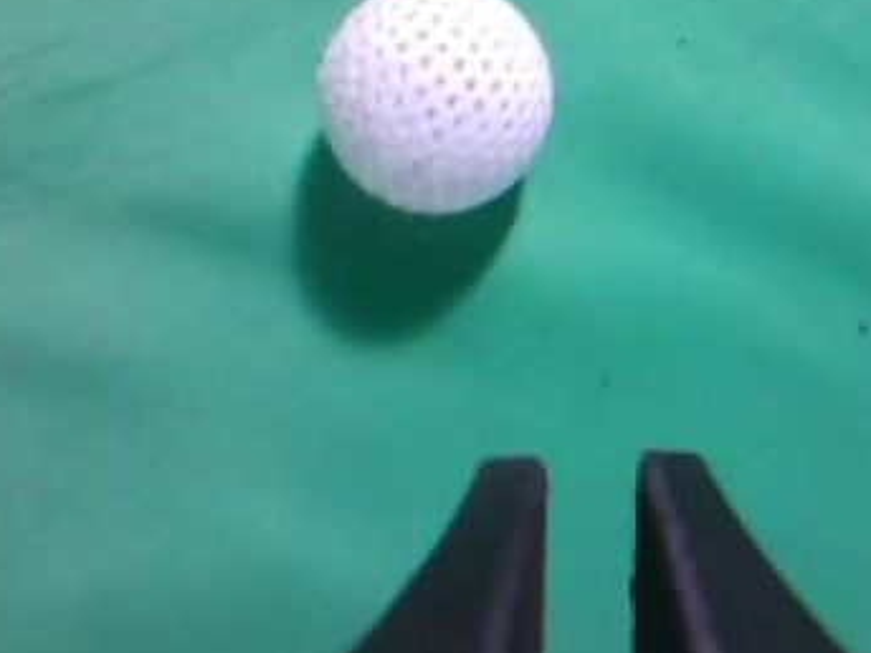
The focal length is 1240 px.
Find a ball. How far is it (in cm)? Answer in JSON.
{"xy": [434, 94], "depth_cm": 19.8}
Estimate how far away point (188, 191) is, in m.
0.23
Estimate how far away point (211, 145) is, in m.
0.23
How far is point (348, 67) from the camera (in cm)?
20.2
